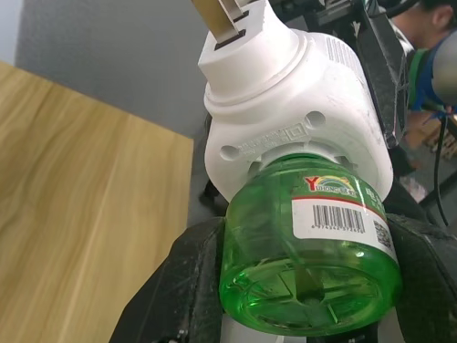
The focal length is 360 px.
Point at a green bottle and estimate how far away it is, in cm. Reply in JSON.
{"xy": [305, 266], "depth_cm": 7.1}
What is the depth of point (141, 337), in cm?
5.9
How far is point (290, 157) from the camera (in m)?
0.093
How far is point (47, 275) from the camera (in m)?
0.313
